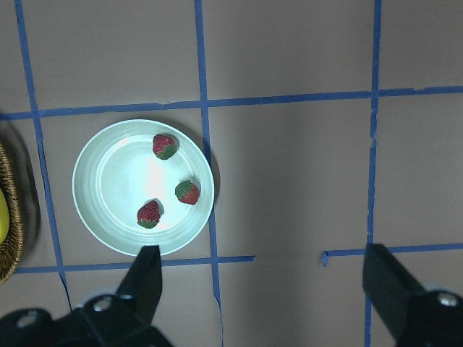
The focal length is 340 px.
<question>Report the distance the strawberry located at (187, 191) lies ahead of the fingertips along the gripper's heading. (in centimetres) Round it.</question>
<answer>roughly 30cm</answer>
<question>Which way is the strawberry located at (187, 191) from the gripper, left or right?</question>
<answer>left</answer>
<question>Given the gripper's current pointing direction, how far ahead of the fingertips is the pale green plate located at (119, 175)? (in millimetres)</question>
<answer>roughly 318mm</answer>
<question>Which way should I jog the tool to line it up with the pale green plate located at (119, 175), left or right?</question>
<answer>left</answer>
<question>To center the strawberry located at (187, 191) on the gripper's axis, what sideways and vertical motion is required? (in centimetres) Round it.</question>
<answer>left 9cm, then down 5cm</answer>
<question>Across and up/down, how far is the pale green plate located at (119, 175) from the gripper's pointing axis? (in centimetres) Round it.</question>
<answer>left 19cm, then down 3cm</answer>
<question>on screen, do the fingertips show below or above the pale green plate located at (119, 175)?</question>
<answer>below</answer>
